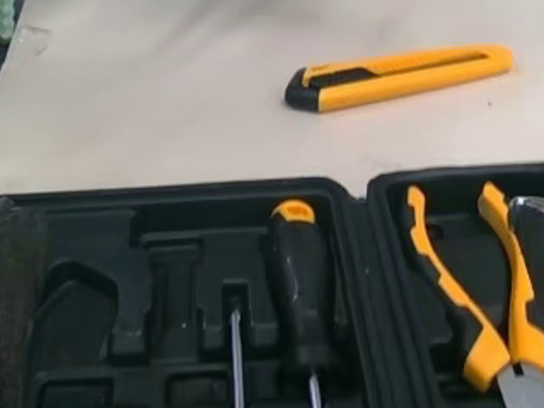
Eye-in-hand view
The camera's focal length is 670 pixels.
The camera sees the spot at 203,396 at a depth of 25.3 cm.
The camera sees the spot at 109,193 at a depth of 30.3 cm.
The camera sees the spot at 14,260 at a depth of 8.5 cm.
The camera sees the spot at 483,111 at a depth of 37.7 cm.
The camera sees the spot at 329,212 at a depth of 29.7 cm.
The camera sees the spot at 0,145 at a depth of 36.7 cm.
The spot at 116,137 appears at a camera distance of 37.0 cm.
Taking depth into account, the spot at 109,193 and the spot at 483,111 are 21.2 cm apart.
